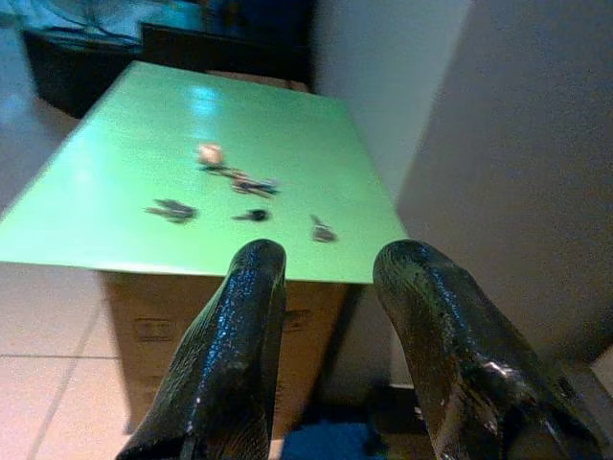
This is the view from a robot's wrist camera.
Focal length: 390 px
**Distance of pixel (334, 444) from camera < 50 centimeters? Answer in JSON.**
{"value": false}

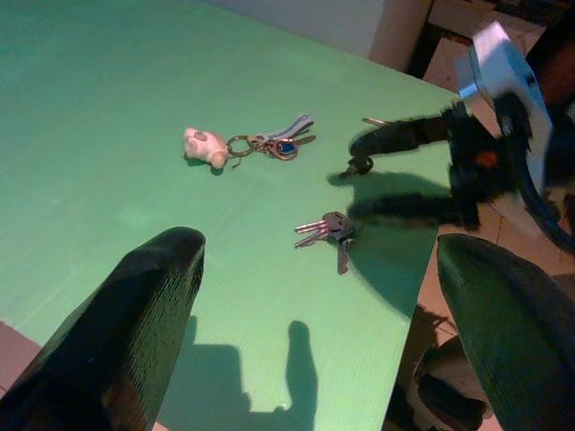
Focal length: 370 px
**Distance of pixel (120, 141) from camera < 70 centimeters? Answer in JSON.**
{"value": true}

